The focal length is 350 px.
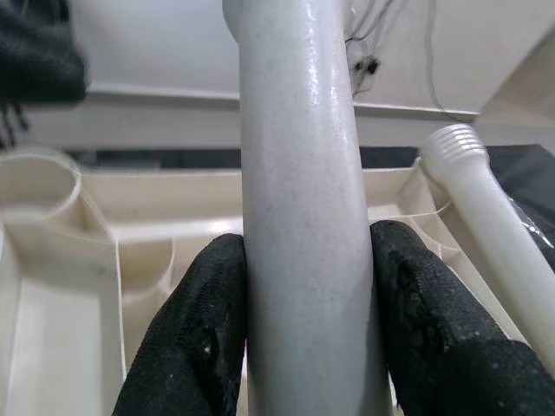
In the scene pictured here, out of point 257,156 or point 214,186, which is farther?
point 214,186

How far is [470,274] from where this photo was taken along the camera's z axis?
0.281 m

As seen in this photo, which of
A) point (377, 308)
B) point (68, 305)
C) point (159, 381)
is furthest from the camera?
point (68, 305)

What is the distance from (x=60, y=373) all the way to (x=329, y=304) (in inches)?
6.97

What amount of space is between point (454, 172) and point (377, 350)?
0.907 feet

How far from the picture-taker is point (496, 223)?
28.4 cm

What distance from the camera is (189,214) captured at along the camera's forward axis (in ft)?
0.810

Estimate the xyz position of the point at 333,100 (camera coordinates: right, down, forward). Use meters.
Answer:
(0.016, -0.028, 0.096)

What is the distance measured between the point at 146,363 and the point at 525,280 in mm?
288

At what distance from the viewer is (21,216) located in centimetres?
20.2

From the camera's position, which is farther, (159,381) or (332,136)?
(332,136)

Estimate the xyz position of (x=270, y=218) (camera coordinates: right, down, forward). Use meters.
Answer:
(-0.001, 0.003, 0.083)

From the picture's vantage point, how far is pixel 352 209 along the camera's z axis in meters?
0.085

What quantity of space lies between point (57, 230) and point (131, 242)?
39 millimetres

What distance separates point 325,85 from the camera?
0.096m

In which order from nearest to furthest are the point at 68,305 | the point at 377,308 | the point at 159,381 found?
the point at 159,381
the point at 377,308
the point at 68,305

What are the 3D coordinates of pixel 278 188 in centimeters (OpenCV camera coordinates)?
(0.1, -0.4, 8.4)

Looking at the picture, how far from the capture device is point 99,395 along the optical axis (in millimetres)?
179

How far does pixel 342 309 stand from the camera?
74 millimetres

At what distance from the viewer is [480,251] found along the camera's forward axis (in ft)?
0.922

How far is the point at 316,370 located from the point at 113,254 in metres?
0.169

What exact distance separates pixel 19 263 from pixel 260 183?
17.6 cm
